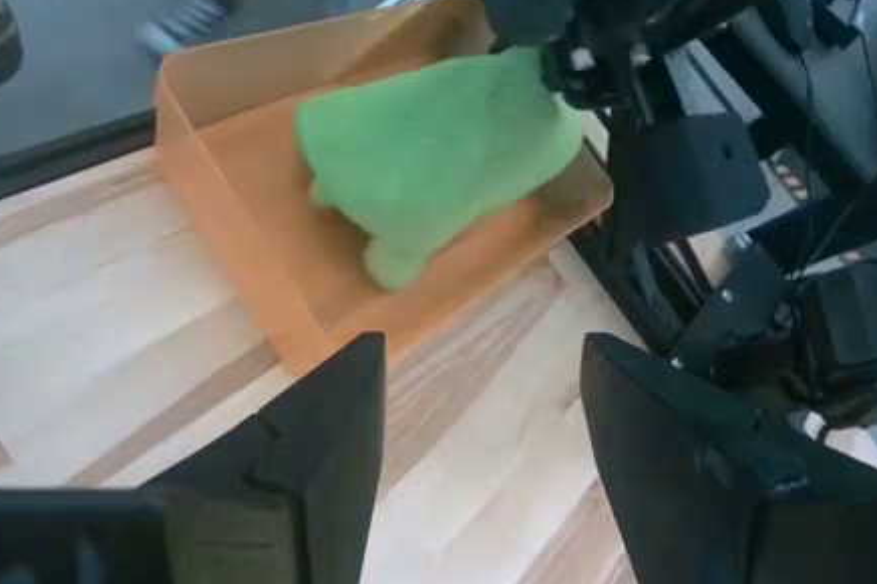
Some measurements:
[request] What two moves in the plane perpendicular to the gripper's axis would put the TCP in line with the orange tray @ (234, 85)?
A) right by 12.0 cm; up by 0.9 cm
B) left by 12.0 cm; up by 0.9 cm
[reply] B) left by 12.0 cm; up by 0.9 cm
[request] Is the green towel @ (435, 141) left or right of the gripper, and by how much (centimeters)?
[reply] left by 0.5 cm
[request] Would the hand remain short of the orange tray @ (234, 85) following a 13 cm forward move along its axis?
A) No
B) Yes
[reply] B) Yes
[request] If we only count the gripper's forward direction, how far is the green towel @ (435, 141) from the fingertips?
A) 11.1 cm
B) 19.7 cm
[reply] B) 19.7 cm
